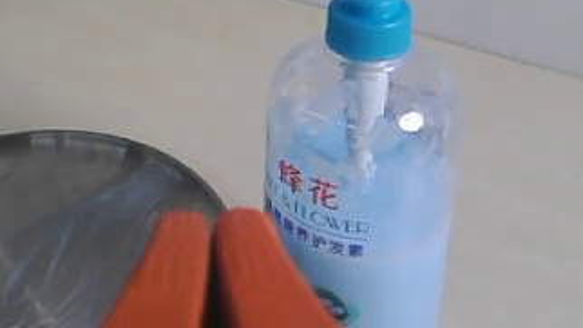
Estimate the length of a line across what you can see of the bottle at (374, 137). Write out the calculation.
Physical size ≈ 7.8 cm
Edge pixels: (266, 134), (451, 140)
Size in pixels = √((451 − 266)² + (140 − 134)²) = 185 px
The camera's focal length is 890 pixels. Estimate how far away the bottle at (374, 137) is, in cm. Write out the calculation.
Depth = focal length × physical size / size in pixels = 890 × 7.8 / 185 = 37.5 cm
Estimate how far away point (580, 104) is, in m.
0.67
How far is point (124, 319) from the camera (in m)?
0.09
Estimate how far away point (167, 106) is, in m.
0.68
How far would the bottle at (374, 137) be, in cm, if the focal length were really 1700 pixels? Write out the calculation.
Depth = focal length × physical size / size in pixels = 1700 × 7.8 / 185 = 71.7 cm
